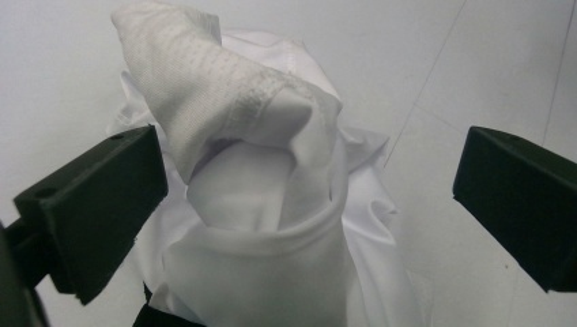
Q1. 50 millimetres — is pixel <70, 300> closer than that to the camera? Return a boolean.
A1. False

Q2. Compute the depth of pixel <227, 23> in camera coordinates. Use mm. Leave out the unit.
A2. 207

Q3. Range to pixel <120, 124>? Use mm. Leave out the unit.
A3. 149

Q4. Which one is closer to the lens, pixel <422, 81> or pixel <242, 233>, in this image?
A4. pixel <242, 233>

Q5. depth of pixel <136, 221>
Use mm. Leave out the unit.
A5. 75

